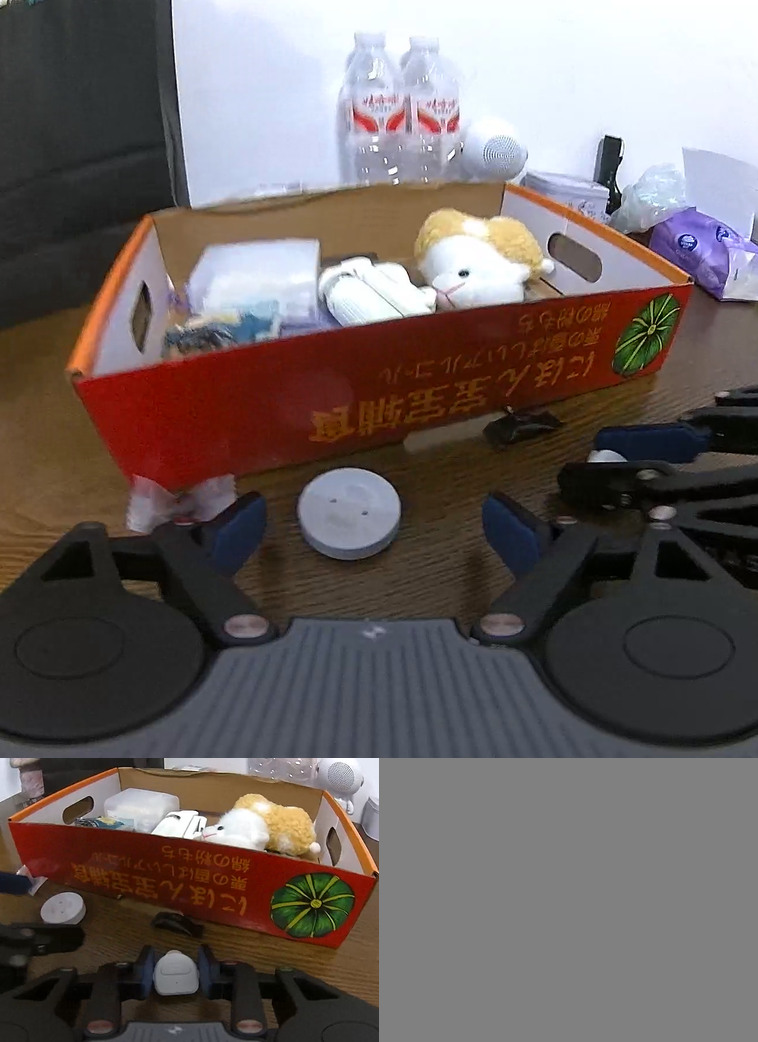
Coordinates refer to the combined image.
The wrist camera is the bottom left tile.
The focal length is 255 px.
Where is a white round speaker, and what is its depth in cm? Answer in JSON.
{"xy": [340, 775], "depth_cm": 31.5}
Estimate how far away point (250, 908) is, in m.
0.175
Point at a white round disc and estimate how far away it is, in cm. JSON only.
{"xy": [63, 909], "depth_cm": 20.0}
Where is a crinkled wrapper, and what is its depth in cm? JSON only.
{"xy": [37, 884], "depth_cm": 23.4}
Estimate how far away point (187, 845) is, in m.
0.160
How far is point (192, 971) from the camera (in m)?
0.124
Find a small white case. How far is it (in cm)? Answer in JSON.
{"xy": [176, 974], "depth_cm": 12.2}
